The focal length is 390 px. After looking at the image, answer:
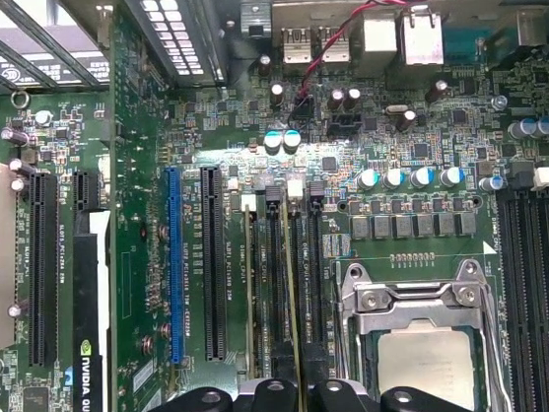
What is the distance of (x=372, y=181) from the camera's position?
0.18 metres

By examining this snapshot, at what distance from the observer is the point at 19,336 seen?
0.18 meters

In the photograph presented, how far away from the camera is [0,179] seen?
7.02 inches

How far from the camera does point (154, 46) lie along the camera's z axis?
155mm

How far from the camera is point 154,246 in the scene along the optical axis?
0.15m

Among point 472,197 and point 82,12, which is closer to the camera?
point 82,12

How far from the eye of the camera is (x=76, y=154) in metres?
0.19

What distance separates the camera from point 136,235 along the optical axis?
13.6 cm

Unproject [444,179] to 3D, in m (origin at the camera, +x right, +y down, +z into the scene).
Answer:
(0.082, -0.013, 0.188)

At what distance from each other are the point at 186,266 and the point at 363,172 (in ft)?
0.31

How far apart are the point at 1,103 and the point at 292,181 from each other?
153 millimetres

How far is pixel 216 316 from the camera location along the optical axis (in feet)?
0.60

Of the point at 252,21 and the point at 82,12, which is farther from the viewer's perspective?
the point at 252,21

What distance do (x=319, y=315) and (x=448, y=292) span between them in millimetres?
63

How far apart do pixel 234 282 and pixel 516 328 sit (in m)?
0.14

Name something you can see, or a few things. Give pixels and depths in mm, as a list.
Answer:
- processor socket (422, 358): 177 mm

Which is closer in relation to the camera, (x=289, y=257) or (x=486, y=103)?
(x=289, y=257)

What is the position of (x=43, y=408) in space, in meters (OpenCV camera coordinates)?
(-0.109, 0.096, 0.181)
